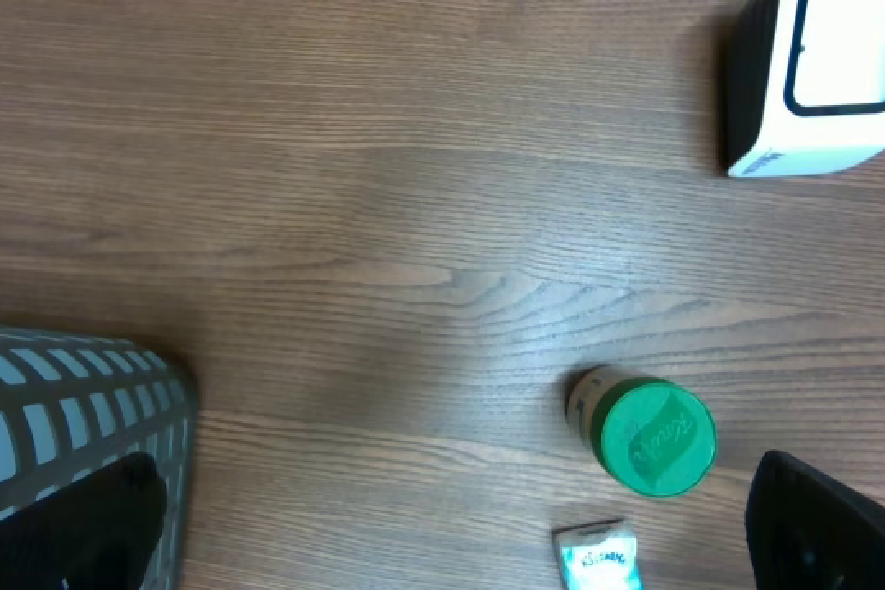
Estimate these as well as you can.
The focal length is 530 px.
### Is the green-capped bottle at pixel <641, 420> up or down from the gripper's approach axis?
To aim directly at the green-capped bottle at pixel <641, 420>, the end effector must shift, in its own frame, down.

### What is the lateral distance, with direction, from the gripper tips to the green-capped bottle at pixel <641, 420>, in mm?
Roughly 123 millimetres to the right.

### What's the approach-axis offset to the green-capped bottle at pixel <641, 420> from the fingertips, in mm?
Around 167 millimetres forward.

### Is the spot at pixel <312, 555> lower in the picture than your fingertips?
Yes.

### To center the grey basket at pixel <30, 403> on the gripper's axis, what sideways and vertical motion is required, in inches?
Aligning the claw with the grey basket at pixel <30, 403> in the tool frame takes 5.8 inches to the left and 2.1 inches down.

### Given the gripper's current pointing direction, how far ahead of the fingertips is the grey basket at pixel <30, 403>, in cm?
9.1 centimetres from the fingertips.

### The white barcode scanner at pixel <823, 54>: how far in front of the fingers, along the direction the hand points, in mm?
About 270 millimetres along the axis.

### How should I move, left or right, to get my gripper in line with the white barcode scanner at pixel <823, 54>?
From what I can see, right.

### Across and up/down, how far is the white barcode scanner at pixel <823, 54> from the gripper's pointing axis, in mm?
The gripper should go 235 millimetres to the right and 64 millimetres up.

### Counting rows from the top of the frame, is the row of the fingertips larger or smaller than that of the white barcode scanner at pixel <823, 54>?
The row number is larger for the fingertips.

